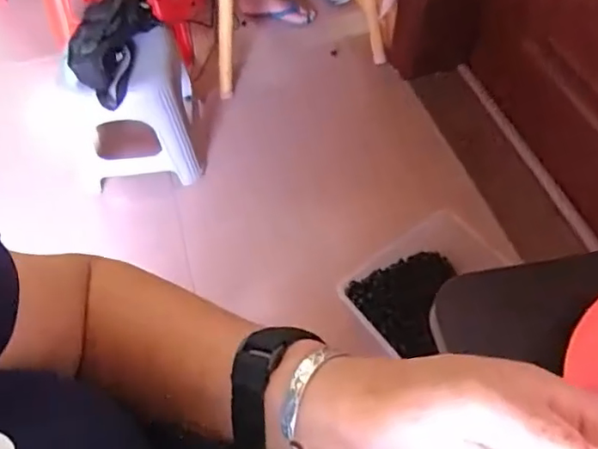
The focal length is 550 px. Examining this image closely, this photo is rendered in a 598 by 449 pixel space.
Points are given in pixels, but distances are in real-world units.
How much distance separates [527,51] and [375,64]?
42.0 cm

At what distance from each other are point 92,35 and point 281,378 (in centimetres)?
107.7

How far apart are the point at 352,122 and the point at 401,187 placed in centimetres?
26.6

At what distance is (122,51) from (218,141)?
25.47 inches

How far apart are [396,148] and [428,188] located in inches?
6.39

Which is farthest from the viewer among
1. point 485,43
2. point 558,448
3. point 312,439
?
point 485,43

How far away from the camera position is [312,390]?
0.25 meters

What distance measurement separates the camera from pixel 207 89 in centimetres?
160.6

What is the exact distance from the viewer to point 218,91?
159.0 cm

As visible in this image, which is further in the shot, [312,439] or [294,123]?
[294,123]

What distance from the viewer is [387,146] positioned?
69.99 inches

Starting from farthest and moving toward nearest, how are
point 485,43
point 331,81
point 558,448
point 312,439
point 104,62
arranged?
point 331,81
point 485,43
point 104,62
point 312,439
point 558,448

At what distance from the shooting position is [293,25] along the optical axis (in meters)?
1.69

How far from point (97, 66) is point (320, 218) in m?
0.94

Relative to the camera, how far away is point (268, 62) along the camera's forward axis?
1.66 metres

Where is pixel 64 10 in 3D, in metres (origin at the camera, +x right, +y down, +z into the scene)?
(-0.742, -0.677, 1.615)

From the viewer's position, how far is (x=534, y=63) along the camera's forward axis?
1.44 m

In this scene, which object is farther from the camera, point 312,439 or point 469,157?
point 469,157

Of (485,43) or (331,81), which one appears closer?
(485,43)

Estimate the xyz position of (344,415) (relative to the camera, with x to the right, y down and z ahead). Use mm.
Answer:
(18, 80, 240)

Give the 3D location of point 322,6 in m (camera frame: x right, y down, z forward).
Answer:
(0.073, -0.706, 1.717)

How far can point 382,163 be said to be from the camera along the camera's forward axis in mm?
1794

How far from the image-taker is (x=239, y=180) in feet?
6.05
